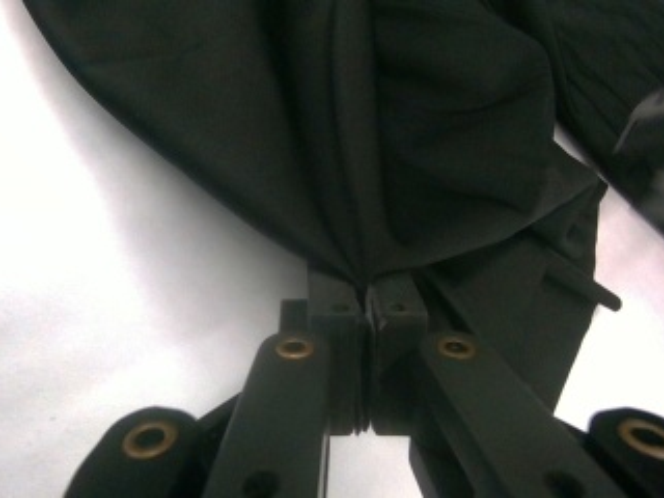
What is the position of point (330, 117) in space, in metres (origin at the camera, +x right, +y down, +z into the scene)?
(-0.001, -0.038, 0.129)

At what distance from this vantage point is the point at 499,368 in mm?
69

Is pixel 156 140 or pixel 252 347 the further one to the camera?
pixel 252 347

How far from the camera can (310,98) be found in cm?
13.1

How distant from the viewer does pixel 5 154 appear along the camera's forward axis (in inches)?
4.61

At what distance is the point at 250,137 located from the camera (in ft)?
0.399

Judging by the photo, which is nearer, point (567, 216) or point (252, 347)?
point (252, 347)

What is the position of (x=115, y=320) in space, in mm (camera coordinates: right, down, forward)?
(-58, 19, 118)

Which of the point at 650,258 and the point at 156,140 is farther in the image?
the point at 650,258

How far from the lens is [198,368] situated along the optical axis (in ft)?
0.406

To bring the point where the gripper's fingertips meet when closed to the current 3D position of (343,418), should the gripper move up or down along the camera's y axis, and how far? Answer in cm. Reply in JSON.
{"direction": "down", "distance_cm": 2.4}

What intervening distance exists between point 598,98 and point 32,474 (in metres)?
0.277

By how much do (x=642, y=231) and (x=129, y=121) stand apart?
0.748 feet

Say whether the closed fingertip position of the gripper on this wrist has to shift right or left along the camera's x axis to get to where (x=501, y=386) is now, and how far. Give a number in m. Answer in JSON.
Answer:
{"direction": "right", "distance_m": 0.021}

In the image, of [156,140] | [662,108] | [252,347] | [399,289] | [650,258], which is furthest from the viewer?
[650,258]

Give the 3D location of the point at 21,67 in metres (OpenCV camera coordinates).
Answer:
(-0.091, -0.053, 0.125)

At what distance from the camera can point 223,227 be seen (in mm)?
138

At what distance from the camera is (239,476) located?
0.049 meters

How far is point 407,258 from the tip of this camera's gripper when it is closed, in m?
0.020

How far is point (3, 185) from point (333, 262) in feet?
0.299

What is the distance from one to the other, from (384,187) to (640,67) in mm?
211

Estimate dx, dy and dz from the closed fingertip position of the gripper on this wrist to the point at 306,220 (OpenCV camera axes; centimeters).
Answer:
(-0.9, -1.5, 0.0)

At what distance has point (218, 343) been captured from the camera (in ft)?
0.419

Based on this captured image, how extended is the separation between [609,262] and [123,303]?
0.655ft

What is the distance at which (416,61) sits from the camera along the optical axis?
166 millimetres

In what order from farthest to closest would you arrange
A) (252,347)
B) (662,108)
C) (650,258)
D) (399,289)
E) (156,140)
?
(650,258) → (662,108) → (252,347) → (156,140) → (399,289)

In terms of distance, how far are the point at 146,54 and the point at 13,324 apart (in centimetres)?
7.8
